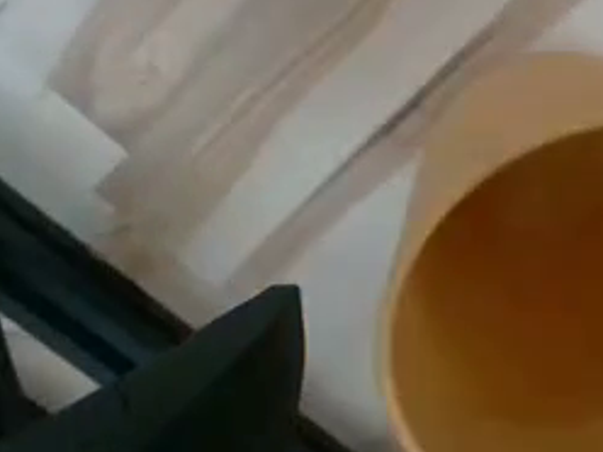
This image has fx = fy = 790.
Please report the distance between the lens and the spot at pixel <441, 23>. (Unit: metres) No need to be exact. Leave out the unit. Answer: 0.21
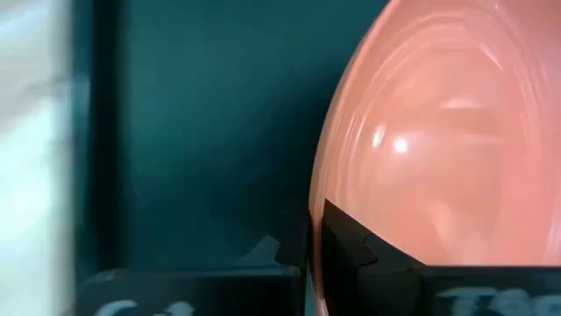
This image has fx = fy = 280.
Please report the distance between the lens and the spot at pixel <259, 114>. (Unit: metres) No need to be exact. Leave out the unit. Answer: 0.18
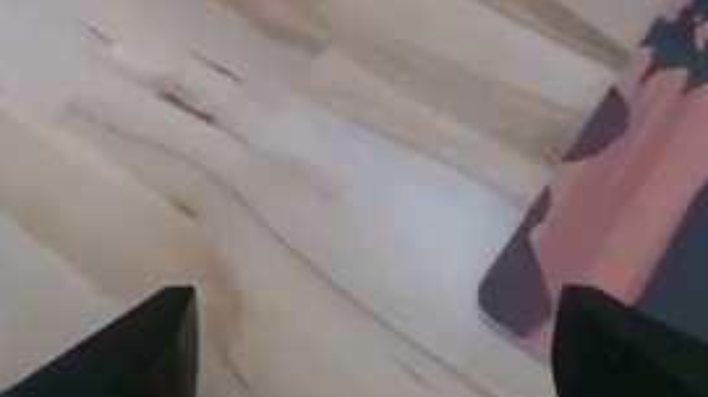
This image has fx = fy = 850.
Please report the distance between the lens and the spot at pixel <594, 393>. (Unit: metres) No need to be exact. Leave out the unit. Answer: 0.10
